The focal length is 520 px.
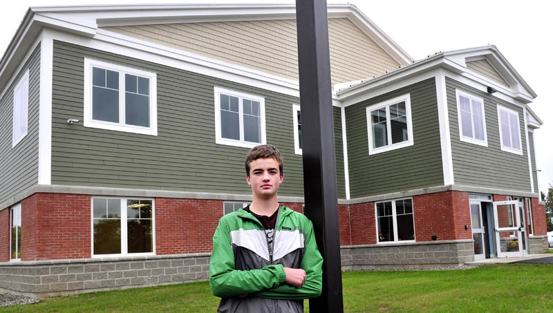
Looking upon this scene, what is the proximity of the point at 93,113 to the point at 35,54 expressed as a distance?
6.37 feet

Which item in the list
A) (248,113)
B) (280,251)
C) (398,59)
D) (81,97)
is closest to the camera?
(280,251)

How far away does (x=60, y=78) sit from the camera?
11930 mm

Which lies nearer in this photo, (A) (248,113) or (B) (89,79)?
(B) (89,79)

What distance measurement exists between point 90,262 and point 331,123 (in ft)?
34.4

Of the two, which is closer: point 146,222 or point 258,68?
point 146,222

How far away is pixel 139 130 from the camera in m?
13.0

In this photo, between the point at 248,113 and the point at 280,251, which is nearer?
the point at 280,251

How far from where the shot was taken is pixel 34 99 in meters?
12.2

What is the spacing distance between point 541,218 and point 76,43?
54.6 feet

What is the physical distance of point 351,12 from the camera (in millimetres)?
19812

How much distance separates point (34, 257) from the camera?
11.1 m

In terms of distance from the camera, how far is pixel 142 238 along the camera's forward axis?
12680mm

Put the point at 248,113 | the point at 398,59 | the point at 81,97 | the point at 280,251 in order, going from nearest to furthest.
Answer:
the point at 280,251
the point at 81,97
the point at 248,113
the point at 398,59

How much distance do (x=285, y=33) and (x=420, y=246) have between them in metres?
8.17

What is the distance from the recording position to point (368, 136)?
1700 cm

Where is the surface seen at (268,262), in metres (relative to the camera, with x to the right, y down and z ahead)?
(-0.04, 0.50, 2.46)

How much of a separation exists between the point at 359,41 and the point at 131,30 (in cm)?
991

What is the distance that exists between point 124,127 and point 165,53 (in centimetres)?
246

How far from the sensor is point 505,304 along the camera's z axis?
309 inches

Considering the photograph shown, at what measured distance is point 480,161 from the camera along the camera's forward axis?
1605 centimetres

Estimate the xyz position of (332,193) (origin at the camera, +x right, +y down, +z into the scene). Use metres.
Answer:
(0.26, 0.17, 2.39)

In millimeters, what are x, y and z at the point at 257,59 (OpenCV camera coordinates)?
(-596, -3056, 16312)
